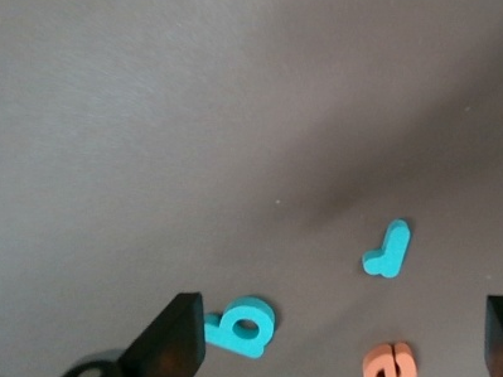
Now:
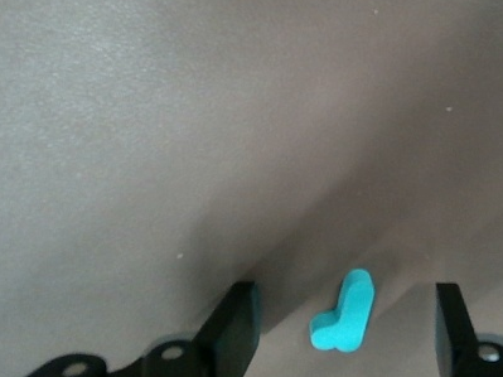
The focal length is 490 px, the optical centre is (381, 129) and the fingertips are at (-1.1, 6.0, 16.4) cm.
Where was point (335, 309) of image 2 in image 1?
[381, 246]
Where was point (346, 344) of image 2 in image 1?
[388, 272]
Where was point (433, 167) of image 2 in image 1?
[454, 149]
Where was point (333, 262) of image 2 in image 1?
[381, 213]
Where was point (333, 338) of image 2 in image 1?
[379, 267]
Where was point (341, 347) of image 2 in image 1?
[384, 273]
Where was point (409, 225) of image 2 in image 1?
[435, 189]
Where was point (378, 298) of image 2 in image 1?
[412, 240]
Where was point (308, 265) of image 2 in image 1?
[363, 213]
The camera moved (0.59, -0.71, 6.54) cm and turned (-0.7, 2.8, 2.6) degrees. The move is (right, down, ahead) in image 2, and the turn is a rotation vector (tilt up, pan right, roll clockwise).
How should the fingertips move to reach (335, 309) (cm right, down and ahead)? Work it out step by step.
Match in image 1: (381, 246)
Lens distortion: small
Without the rotation = (381, 246) rotated by (0.7, -2.8, -2.6) degrees = (362, 240)
Shift in y = 240 - 309 = -69 px
Pixels from centre = 240 - 129 = 111 px
Depth = (focal length * move down - pixels from centre * move ahead) / shift = (490 * (-0.71) - 111 * 6.54) / (-69) = (-347.9 - 725.94) / (-69) = -1073.84 / (-69) = 15.6 cm
Right of the camera = (x - centre x) * depth / focal length = (335 - 381) * 15.6 / 490 = -1.5 cm
Down from the camera = (y - centre y) * depth / focal length = (309 - 129) * 15.6 / 490 = 5.7 cm
From the fingertips = (right, down, depth) - fingertips = (-1.5, 5.7, 15.6) - (-1.1, 6.0, 16.4) = (-0.4, -0.3, -0.8) cm
Is that point where the fingertips would close? yes
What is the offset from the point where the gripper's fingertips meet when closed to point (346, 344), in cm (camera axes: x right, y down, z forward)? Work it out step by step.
Match in image 1: (388, 272)
Lens distortion: small
Without the rotation = (388, 272) rotated by (0.7, -2.8, -2.6) degrees = (370, 266)
Shift in y = 266 - 344 = -78 px
Pixels from centre = 266 - 129 = 137 px
Depth = (focal length * move down - pixels from centre * move ahead) / shift = (490 * (-0.71) - 137 * 6.54) / (-78) = (-347.9 - 895.98) / (-78) = -1243.88 / (-78) = 15.9 cm
Right of the camera = (x - centre x) * depth / focal length = (346 - 381) * 15.9 / 490 = -1.1 cm
Down from the camera = (y - centre y) * depth / focal length = (344 - 129) * 15.9 / 490 = 7.0 cm
From the fingertips = (right, down, depth) - fingertips = (-1.1, 7.0, 15.9) - (-1.1, 6.0, 16.4) = (0.0, 1.0, -0.5) cm
Is that point where the fingertips would close? maybe
